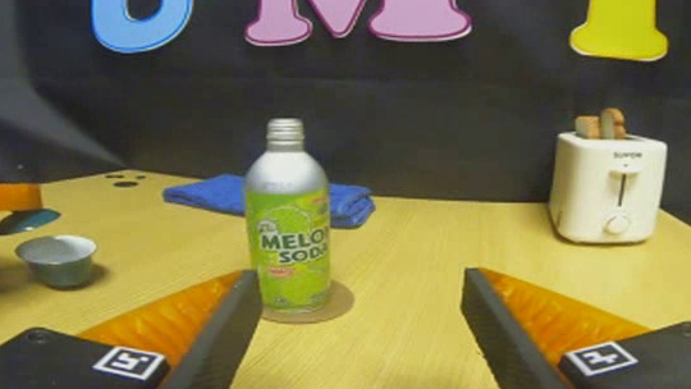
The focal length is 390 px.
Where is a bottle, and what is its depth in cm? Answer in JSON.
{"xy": [284, 184], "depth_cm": 27.2}
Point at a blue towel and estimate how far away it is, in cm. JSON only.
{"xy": [210, 193], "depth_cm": 58.9}
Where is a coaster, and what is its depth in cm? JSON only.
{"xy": [341, 300], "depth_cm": 31.4}
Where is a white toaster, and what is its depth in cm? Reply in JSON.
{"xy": [608, 168], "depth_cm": 37.8}
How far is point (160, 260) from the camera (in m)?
0.37
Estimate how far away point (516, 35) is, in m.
0.51
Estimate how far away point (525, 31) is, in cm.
50.2
